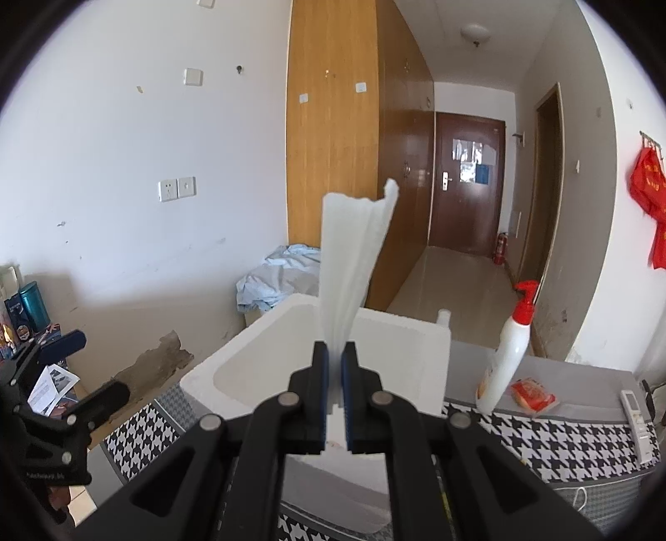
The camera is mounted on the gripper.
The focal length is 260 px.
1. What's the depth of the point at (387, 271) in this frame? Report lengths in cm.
175.8 centimeters.
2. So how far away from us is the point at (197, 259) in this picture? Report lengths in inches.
41.1 inches.
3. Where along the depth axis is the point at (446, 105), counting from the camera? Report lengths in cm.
264.4 centimeters.
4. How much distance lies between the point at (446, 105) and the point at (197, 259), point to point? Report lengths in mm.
3604 millimeters.
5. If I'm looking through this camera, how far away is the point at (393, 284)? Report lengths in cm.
202.6 centimeters.
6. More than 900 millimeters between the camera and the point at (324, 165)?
Yes.
